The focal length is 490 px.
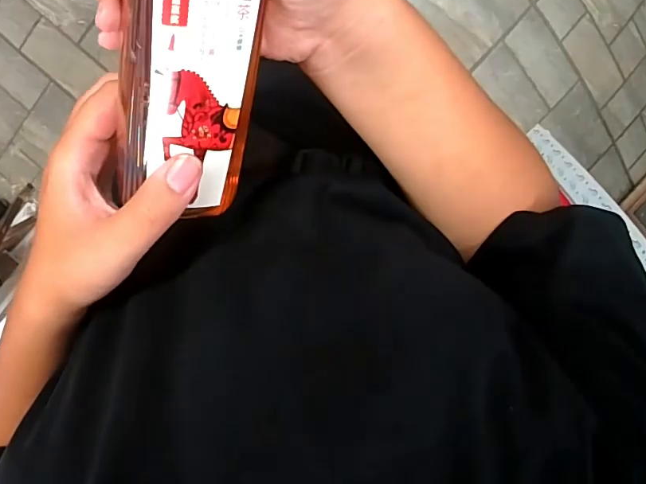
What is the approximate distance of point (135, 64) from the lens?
0.584 feet

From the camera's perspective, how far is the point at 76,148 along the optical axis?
8.69 inches

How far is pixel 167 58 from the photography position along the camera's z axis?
175 mm

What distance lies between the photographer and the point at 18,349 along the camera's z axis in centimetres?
25.8

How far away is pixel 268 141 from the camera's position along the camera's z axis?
331mm

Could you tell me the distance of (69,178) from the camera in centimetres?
22.0

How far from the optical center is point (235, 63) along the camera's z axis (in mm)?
190

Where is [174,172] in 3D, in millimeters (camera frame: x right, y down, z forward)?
(-64, -30, 205)

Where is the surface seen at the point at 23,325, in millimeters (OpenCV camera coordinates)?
(-173, 58, 252)

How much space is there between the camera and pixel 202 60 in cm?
18.2

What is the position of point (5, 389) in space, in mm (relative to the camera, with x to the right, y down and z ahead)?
(-202, 112, 272)

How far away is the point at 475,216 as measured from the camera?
298 millimetres
